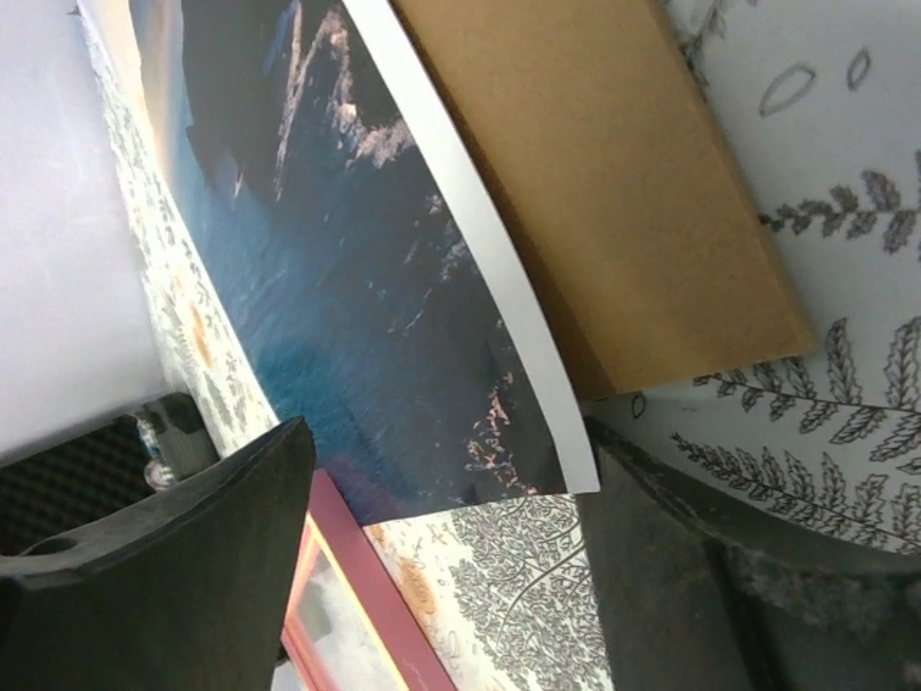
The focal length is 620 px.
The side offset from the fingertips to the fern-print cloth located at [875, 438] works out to 67 millimeters right.
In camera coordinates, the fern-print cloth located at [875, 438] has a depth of 94 millimeters.
